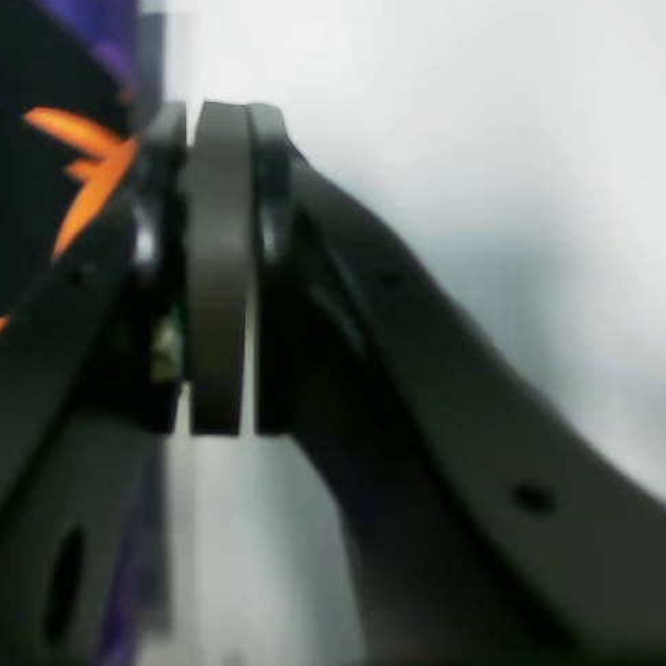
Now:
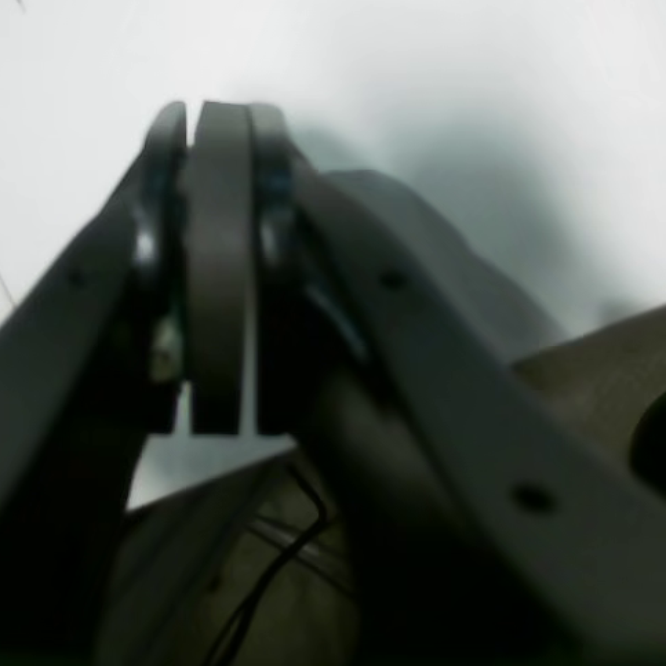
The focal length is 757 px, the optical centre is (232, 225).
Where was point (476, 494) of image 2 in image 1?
on the gripper
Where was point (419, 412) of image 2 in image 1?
on the gripper
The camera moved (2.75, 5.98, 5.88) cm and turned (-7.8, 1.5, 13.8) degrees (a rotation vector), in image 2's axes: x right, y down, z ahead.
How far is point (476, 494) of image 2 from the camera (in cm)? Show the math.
Match in image 1: it moves with the camera, so can't triangulate
Depth by eye ~ 5.8 cm
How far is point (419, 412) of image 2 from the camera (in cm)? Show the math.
Match in image 1: it moves with the camera, so can't triangulate
Depth by eye ~ 6.6 cm
